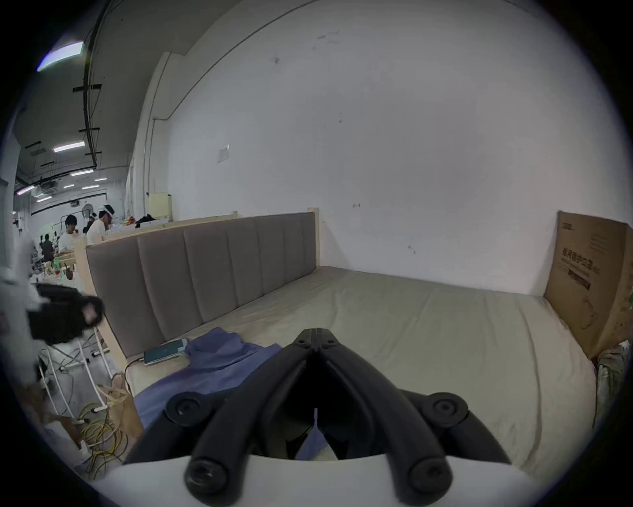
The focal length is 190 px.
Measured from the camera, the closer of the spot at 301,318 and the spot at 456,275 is the spot at 301,318.
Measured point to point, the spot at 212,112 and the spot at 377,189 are 2119 mm apart.
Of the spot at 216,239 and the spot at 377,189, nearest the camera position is the spot at 216,239.
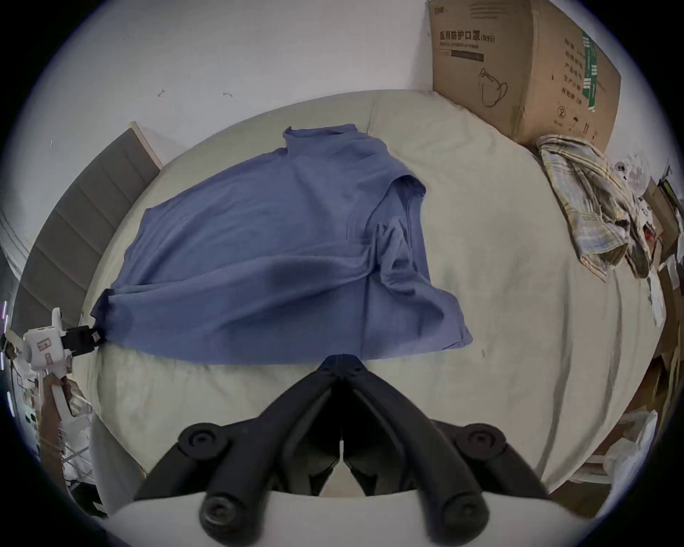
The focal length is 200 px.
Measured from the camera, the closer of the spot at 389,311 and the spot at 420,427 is the spot at 420,427.
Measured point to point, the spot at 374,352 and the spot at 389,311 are 36 mm apart.
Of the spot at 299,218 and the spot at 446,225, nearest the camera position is the spot at 446,225.
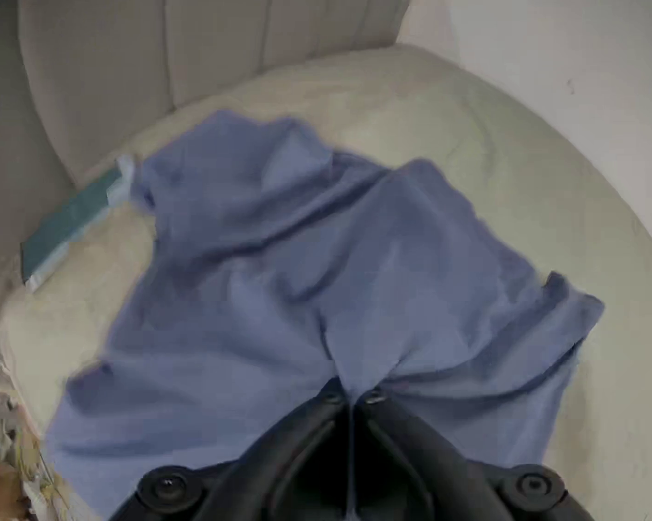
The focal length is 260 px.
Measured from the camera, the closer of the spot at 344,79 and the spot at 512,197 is the spot at 512,197.
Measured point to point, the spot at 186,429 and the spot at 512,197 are 453 mm apart.
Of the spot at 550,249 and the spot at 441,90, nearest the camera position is the spot at 550,249.
